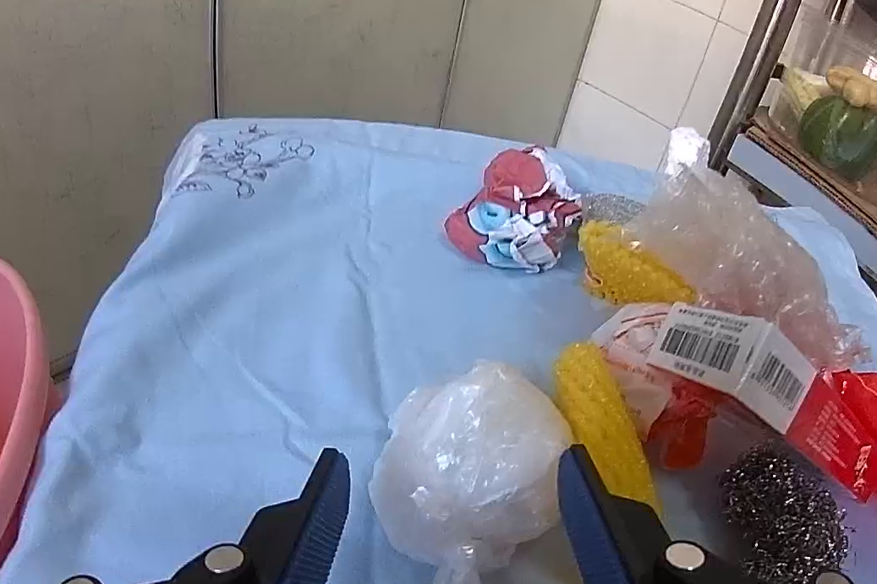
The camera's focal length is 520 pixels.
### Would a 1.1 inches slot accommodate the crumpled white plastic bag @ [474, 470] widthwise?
Nope

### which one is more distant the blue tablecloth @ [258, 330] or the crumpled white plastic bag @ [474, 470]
The blue tablecloth

